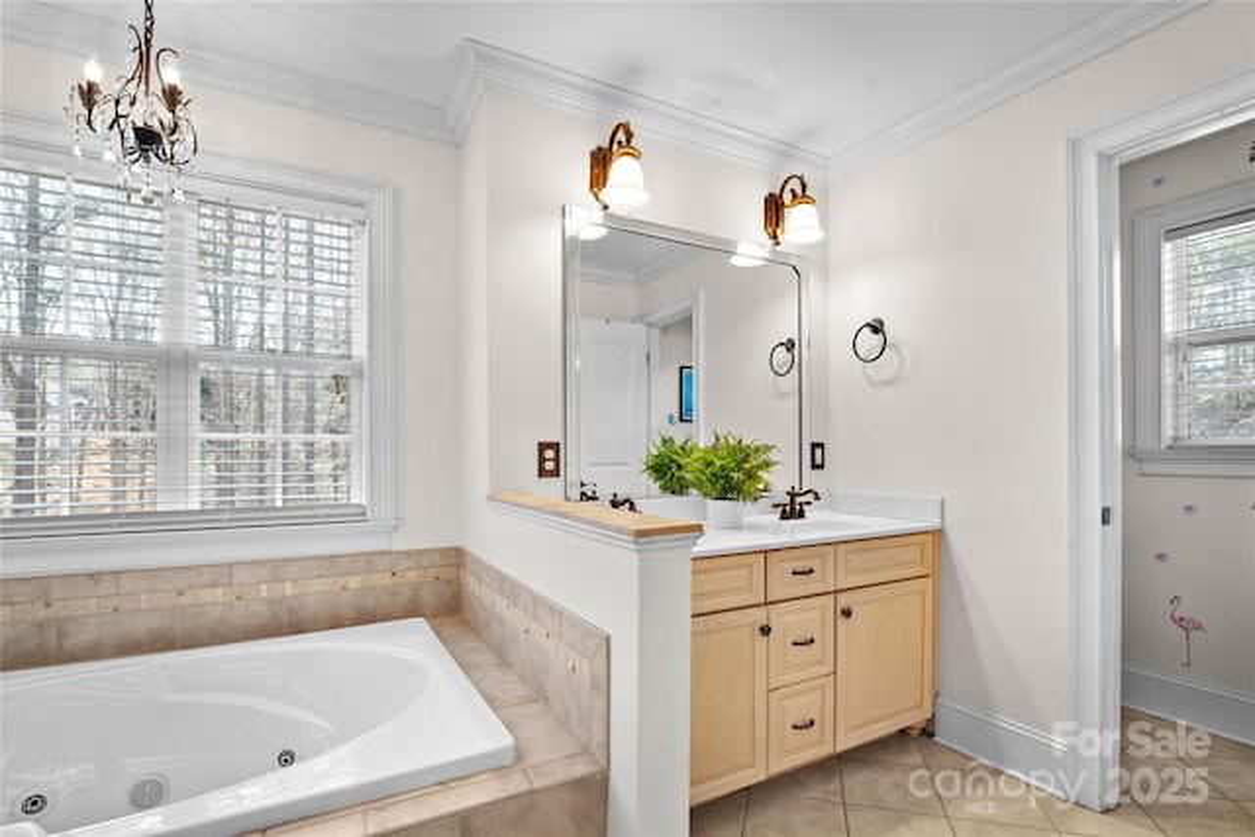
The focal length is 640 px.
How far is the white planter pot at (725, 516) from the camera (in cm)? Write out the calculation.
Endpoints: (706, 514), (744, 514)
Physical size ≈ 13.9 cm
Apparent size = 744 - 706 = 38 px
Distance from the camera = focal length * physical size / apparent size = 640 * 13.9 / 38 = 234.1 cm
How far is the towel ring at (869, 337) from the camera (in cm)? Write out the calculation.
Endpoints: (870, 319), (870, 364)
Physical size ≈ 19.2 cm
Apparent size = 364 - 319 = 45 px
Distance from the camera = focal length * physical size / apparent size = 640 * 19.2 / 45 = 273.1 cm
